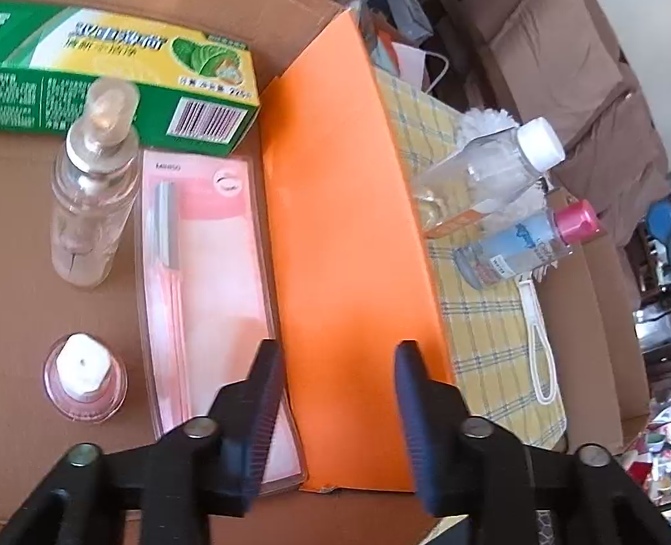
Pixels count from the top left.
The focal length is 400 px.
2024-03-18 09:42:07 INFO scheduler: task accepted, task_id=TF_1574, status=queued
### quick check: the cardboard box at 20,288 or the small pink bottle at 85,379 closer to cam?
The small pink bottle

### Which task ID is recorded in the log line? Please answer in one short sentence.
The recorded task ID is TF_1574.

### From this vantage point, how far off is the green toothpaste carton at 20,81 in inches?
4.7 inches

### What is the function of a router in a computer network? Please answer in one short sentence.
A router forwards data packets between different networks.

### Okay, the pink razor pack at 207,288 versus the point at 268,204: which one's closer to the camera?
The pink razor pack at 207,288

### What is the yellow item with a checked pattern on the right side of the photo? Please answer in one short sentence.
It is a piece of cloth.

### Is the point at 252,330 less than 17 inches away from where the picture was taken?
Yes

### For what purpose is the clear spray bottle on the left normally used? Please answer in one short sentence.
It is normally used to hold a liquid and dispense it as a fine mist.

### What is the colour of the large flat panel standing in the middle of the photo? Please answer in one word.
Orange

